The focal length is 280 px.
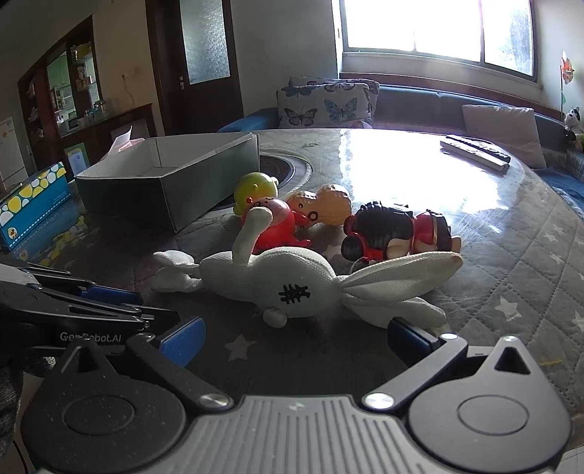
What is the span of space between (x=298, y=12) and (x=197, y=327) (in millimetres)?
2286

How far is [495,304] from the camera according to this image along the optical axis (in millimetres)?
179

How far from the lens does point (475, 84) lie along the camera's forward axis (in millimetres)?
1921

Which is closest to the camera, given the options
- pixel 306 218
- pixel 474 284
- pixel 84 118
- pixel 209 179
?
pixel 474 284

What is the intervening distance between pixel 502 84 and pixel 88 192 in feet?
10.088

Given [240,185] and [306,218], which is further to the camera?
[240,185]

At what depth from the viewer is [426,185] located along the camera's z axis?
1.203 feet

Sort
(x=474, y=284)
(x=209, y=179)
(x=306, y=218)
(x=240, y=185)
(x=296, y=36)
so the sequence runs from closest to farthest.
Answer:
(x=474, y=284), (x=306, y=218), (x=240, y=185), (x=209, y=179), (x=296, y=36)

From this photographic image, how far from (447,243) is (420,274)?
0.255ft

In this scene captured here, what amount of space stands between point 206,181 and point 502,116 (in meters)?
1.988

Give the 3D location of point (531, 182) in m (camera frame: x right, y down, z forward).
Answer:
(0.443, -0.108, 0.376)

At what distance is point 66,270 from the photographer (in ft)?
0.897

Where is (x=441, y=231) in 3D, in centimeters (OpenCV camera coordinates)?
(11.8, -0.5, 20.1)

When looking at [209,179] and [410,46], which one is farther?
[410,46]

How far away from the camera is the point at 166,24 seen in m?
1.939

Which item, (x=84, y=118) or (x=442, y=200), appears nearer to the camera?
(x=442, y=200)

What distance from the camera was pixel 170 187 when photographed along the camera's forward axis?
288mm

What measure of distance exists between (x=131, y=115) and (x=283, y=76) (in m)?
1.403

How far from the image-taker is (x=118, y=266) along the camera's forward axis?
270 millimetres

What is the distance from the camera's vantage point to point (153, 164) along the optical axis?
0.542 meters

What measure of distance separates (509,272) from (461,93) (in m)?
2.389

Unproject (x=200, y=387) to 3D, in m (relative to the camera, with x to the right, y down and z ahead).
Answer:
(-0.023, 0.036, 0.059)

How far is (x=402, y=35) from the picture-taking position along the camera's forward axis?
80.37 inches
